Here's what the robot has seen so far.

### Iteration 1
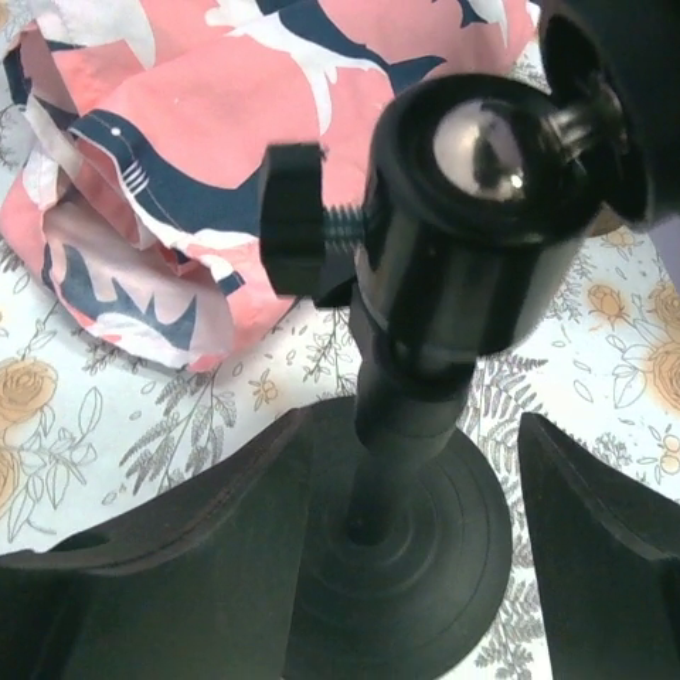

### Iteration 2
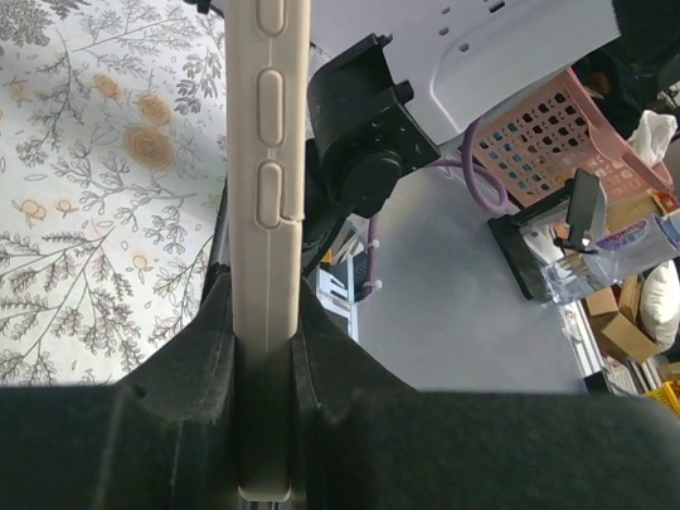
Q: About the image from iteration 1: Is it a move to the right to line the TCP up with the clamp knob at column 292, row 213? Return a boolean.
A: False
